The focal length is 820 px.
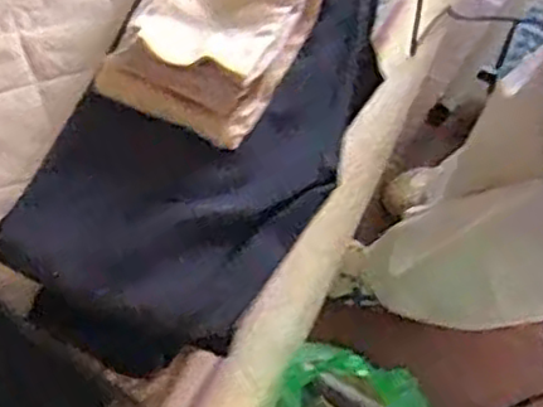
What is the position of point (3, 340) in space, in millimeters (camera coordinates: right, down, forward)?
(-226, 116, 680)

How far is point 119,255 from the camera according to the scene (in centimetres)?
61.1

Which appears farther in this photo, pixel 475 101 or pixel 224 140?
pixel 475 101

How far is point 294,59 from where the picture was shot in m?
0.66

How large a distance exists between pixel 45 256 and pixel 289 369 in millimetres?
419

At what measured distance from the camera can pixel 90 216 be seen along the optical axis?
0.62 meters

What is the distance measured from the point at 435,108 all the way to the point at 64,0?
741 mm

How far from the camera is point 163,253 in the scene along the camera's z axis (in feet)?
2.01

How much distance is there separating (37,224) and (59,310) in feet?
0.23

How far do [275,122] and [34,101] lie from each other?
0.23m

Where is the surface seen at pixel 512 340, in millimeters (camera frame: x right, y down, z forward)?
(342, 195, 1234)

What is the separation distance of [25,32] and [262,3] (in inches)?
9.14

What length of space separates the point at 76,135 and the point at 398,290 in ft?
2.02

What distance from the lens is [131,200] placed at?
63.0 centimetres

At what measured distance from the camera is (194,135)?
0.65m

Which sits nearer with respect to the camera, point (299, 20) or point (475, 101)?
point (299, 20)

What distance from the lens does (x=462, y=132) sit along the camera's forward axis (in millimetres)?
1326

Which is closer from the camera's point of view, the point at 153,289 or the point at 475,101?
the point at 153,289

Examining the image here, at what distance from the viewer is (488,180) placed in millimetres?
1037

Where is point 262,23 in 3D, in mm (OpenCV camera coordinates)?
(-7, -142, 642)

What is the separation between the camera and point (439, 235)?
3.387 ft
